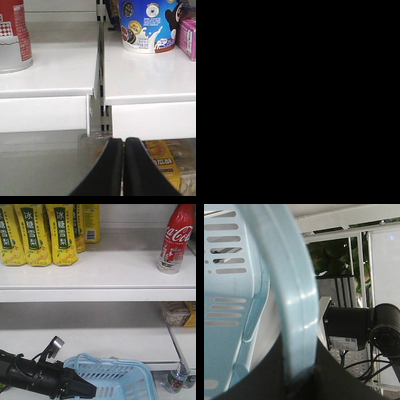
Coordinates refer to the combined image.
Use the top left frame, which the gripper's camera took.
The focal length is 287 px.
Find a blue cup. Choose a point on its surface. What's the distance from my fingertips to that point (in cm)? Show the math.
Where the fingertips would meet: at (125, 159), depth: about 12.0 cm
Blue cup: at (151, 2), depth: about 31.6 cm
Ahead = object depth - fingertip depth = 31.6 - 12.0 = 19.6 cm
Right of the fingertips: about 2.8 cm
Down from the fingertips: about -12.4 cm
Distance = sqrt(ahead^2 + right^2 + down^2) = sqrt(19.6^2 + 2.8^2 + (-12.4)^2) = 23.4 cm
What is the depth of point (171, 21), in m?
0.334
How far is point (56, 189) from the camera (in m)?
0.558
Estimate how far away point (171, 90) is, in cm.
24.0
